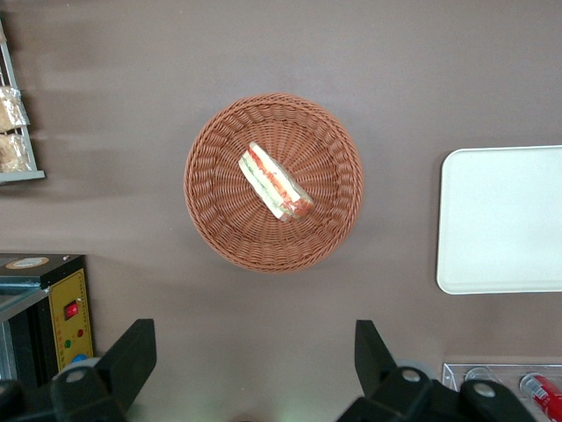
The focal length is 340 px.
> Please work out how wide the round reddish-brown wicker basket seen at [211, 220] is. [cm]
29.3
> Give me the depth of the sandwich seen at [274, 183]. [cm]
50.7
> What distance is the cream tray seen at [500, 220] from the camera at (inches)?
24.0
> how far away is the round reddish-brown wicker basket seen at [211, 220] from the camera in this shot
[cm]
59.5
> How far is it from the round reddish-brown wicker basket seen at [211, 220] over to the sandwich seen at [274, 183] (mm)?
153
